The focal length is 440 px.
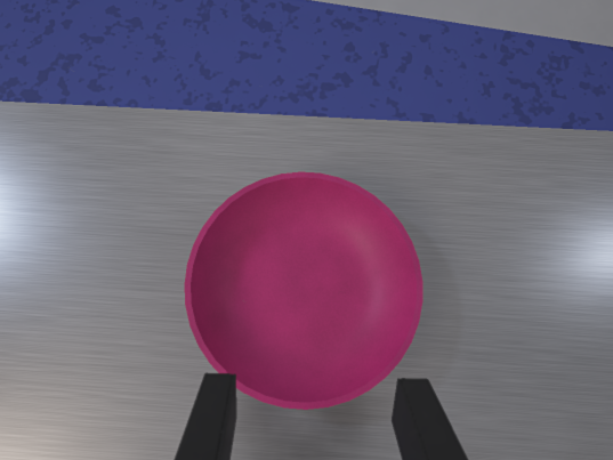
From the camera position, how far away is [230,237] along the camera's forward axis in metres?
0.226

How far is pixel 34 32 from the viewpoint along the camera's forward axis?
27.1 cm

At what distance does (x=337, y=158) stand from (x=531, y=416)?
0.165 metres

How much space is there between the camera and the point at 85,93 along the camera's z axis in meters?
0.260

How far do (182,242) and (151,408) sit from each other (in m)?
0.086

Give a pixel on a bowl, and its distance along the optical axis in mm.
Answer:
(304, 290), 228 mm

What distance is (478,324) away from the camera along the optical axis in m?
0.230

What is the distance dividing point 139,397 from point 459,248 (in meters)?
0.183

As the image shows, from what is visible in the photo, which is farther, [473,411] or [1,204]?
[1,204]

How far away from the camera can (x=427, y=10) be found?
140.8cm

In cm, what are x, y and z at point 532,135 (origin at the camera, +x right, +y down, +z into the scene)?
(12.9, -5.4, 26.0)

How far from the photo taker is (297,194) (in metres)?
0.231

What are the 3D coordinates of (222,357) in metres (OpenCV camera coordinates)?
(-0.040, 0.060, 0.203)

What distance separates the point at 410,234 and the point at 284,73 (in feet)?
0.399

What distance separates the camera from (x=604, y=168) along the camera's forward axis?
0.839 ft

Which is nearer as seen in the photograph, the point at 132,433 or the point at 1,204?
the point at 132,433

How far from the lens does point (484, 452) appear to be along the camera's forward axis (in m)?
0.214
